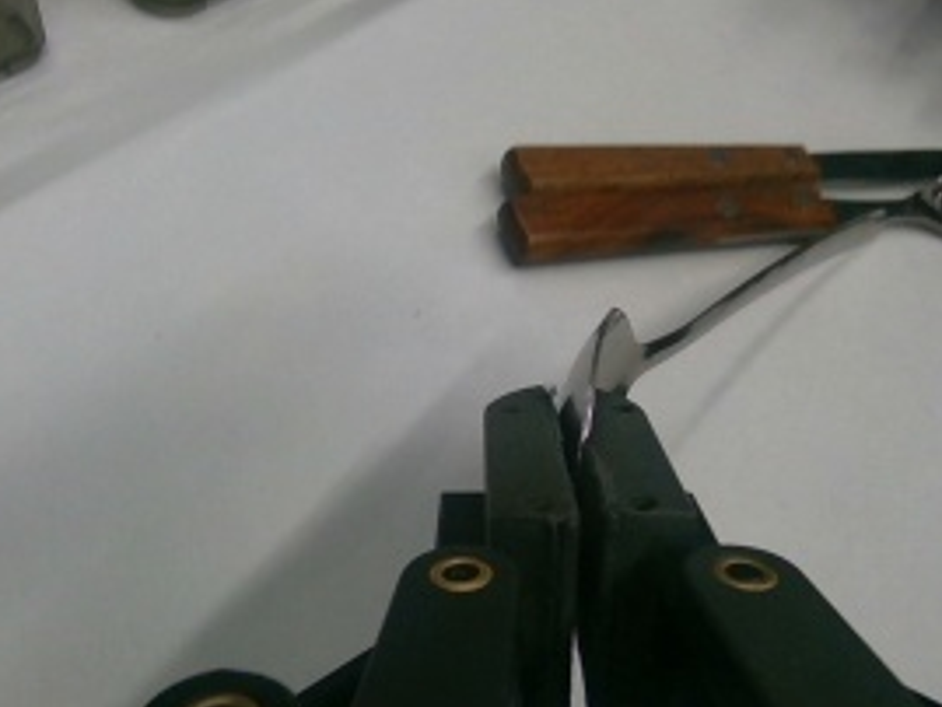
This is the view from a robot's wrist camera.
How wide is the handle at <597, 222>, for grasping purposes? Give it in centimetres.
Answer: About 1.6 cm
